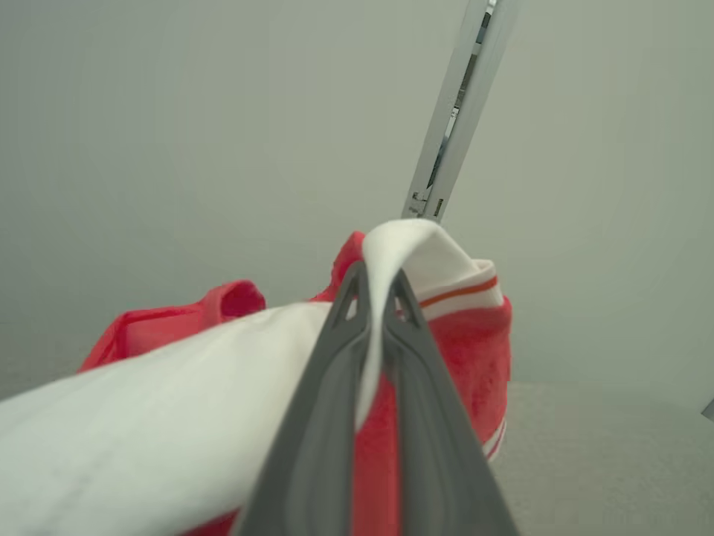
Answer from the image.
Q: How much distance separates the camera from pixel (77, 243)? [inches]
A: 24.9
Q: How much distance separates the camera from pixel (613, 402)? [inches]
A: 19.1
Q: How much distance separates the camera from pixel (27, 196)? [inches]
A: 23.1
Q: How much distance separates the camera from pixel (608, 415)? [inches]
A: 17.9
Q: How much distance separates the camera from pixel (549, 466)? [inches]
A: 13.7
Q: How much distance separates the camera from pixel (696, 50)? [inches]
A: 22.1
